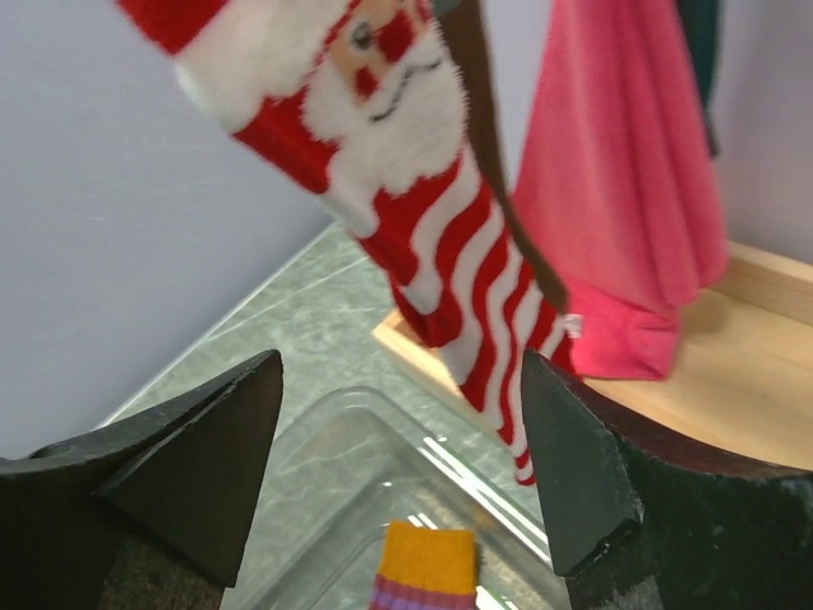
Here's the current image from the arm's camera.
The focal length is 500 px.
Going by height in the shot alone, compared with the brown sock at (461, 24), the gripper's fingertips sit lower.
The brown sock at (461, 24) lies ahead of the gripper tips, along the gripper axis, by 0.12m.
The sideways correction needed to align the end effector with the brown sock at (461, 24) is 0.02m right.
